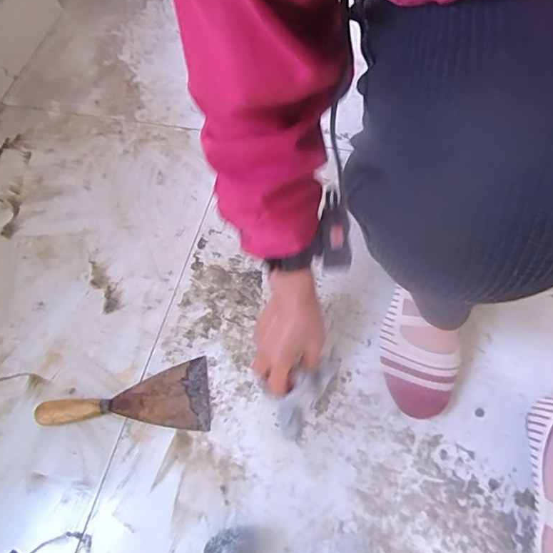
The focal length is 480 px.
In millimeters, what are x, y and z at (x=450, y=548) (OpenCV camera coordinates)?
(177, 276, 482)

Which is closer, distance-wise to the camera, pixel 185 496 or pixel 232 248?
pixel 185 496

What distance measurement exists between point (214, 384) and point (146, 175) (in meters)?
0.35

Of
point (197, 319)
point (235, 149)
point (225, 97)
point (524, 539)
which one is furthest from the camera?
point (197, 319)

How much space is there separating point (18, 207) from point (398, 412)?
24.27 inches

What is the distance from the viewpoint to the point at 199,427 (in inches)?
22.01

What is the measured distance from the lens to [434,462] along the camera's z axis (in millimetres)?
522

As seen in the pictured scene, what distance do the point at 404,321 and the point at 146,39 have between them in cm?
67.7

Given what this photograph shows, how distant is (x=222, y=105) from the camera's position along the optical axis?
33.7cm

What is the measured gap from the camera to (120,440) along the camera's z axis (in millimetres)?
564

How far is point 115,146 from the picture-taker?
2.508 ft

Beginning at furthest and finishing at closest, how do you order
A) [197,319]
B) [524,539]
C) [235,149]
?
[197,319] → [524,539] → [235,149]

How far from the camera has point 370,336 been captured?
0.59 m

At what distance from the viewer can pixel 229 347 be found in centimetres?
60.4

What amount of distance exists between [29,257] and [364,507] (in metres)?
0.55

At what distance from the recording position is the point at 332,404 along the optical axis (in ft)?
1.85

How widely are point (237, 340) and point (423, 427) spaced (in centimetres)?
24.3

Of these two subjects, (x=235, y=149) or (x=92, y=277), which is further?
(x=92, y=277)

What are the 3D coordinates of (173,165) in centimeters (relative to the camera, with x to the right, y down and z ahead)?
(-16.0, -17.4, 74.5)

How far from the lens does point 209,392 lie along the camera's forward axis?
578 millimetres

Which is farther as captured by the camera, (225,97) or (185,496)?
(185,496)

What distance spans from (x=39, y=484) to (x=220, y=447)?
214 millimetres

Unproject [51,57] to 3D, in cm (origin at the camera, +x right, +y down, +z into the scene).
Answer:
(-40.3, -39.2, 85.7)
